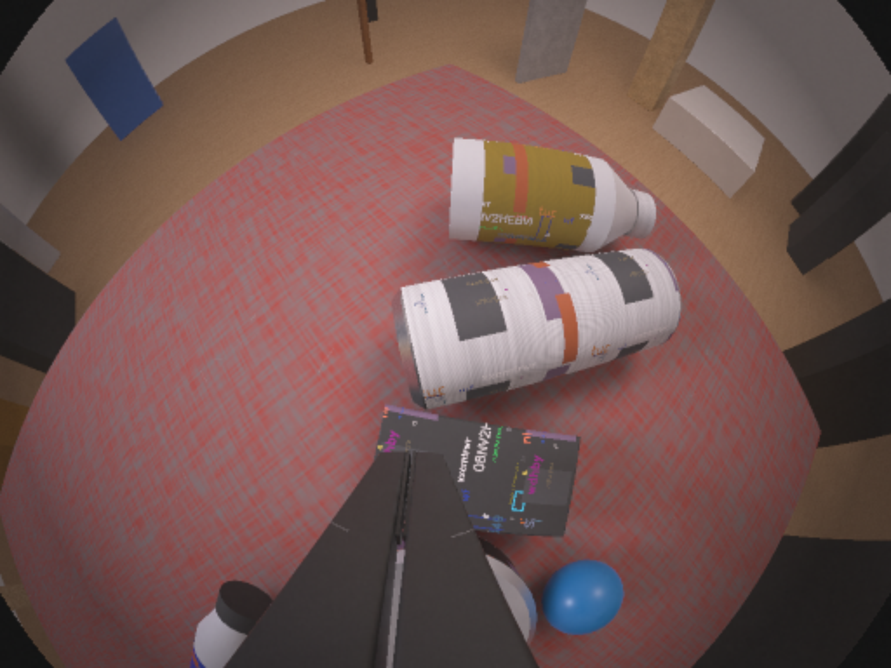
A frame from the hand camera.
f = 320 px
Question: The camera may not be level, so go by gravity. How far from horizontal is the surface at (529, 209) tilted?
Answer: 59°

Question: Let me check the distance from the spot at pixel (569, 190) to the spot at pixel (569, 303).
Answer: 0.063 metres

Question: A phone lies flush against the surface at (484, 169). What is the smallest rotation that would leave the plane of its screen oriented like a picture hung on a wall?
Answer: 67°

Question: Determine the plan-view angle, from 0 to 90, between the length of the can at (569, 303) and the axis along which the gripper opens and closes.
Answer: 13°

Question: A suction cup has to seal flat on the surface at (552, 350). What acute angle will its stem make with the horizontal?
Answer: 45°

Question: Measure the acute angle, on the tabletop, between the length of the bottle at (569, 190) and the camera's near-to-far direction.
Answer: 89°

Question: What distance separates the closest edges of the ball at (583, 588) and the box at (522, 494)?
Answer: 0.023 metres

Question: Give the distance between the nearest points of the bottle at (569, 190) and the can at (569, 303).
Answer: 0.008 metres

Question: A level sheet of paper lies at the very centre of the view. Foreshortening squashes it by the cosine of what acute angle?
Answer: 19°

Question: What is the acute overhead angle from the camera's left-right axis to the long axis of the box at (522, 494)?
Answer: 11°

